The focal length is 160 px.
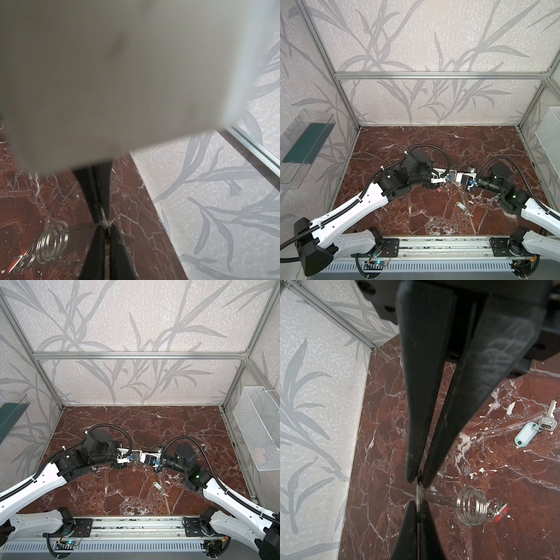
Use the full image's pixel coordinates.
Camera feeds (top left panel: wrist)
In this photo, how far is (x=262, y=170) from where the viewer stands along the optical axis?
21.86 inches

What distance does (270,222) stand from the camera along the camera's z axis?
514mm

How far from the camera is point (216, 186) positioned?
61.4 centimetres

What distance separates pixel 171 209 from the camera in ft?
2.23

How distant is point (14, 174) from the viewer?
324mm

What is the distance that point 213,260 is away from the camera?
21.99 inches

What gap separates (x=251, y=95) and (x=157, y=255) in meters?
0.58

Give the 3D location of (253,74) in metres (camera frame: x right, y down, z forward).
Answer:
(0.370, -0.206, 0.639)

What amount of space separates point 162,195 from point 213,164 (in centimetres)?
22.9

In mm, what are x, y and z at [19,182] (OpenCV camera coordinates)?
(-284, 94, 322)

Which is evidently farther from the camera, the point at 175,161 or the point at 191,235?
the point at 175,161

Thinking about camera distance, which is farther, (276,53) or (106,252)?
(276,53)

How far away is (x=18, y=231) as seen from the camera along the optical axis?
265 millimetres

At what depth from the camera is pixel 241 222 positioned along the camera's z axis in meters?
0.55

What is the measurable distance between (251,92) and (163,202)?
48.6cm

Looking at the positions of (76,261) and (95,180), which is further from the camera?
(76,261)

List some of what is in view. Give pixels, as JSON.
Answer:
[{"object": "rings", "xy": [53, 243]}, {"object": "keyring", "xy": [78, 231]}]

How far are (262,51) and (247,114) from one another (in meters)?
0.21
